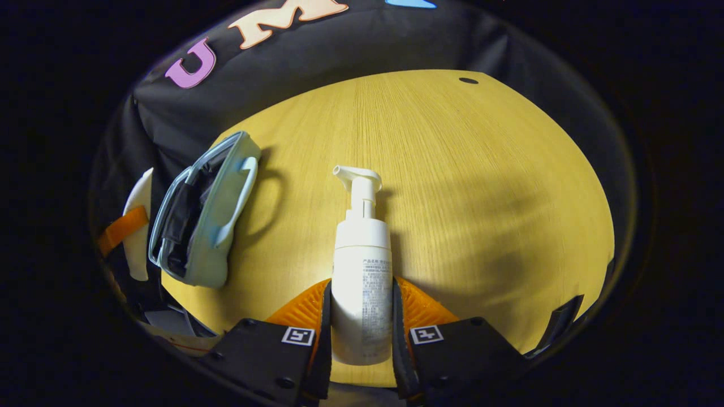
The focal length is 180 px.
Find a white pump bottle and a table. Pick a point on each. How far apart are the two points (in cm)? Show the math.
White pump bottle: at (362, 271), depth ≈ 11.6 cm
Table: at (481, 169), depth ≈ 18.9 cm
Offset across the image ≈ 18.2 cm
Depth offset = 18.9 - 11.6 = 7.3 cm
Total distance = √(offset across the image² + depth offset²) = √(18.2² + 7.3²) = 19.6 cm
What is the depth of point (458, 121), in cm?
23.9
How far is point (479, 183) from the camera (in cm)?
18.1
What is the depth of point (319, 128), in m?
0.331
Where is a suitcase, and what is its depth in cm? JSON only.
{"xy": [217, 226], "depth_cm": 20.2}
